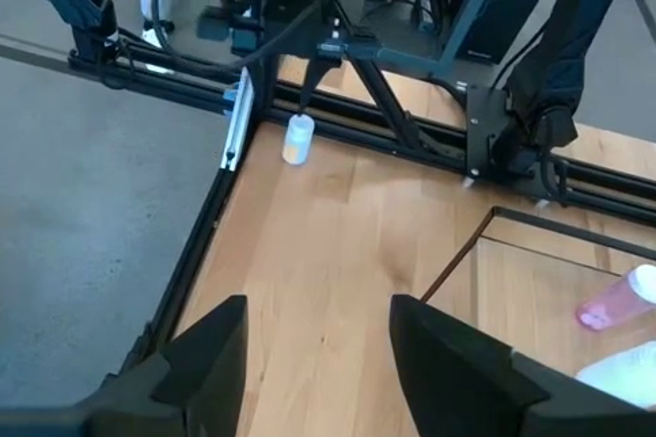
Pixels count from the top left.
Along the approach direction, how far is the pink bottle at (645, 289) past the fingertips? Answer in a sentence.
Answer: The gripper's remaining advance to be level with the pink bottle at (645, 289) is 16.4 centimeters.
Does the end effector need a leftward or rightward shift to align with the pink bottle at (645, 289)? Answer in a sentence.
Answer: Compared with the jaws, the pink bottle at (645, 289) is off to the right.
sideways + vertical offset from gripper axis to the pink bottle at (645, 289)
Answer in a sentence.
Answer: To line the gripper up with the pink bottle at (645, 289) in its own frame, it should move 23.2 centimeters to the right and 7.4 centimeters down.
